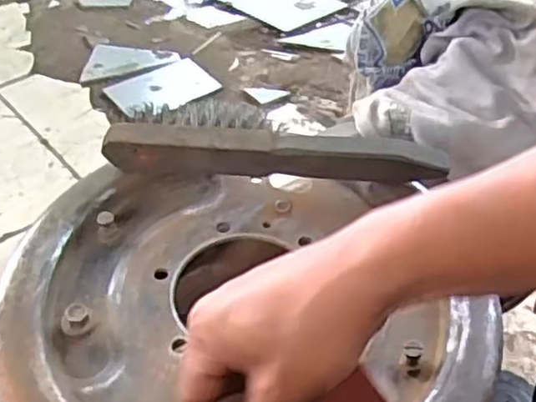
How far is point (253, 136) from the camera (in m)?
0.455
